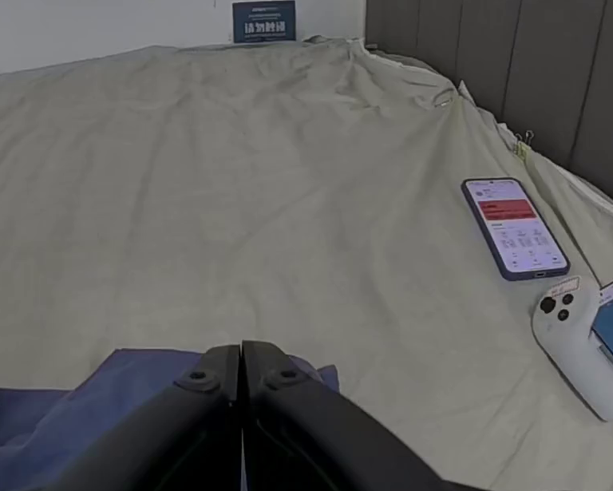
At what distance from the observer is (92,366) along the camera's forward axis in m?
0.33

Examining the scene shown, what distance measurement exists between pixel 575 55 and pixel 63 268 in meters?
0.63

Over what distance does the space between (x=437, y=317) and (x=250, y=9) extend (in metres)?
1.02

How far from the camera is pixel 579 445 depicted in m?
0.28

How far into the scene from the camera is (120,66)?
3.047ft

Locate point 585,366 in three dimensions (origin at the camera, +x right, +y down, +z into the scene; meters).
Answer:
(0.220, 0.105, 0.317)

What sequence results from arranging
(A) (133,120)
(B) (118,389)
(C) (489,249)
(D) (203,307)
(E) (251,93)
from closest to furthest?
(B) (118,389) < (D) (203,307) < (C) (489,249) < (A) (133,120) < (E) (251,93)

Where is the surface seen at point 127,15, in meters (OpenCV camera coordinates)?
(-0.468, -0.593, 1.016)

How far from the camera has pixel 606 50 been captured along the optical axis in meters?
0.42

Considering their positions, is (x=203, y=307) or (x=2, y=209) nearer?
(x=203, y=307)

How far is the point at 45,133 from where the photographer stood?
62.6 centimetres

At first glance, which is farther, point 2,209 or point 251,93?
point 251,93

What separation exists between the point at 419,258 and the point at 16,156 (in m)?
0.57

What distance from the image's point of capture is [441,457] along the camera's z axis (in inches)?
11.43

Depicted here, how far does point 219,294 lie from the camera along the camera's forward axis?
402 mm

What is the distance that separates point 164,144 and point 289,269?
1.002ft

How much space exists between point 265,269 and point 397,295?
0.406ft

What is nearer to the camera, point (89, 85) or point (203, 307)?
point (203, 307)

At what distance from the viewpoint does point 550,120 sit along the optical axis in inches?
21.28

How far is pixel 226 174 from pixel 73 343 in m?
0.29

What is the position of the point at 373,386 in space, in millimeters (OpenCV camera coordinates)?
(52, 108, 337)

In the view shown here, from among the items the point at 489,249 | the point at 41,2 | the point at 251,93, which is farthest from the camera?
the point at 41,2

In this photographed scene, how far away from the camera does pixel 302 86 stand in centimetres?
78.6
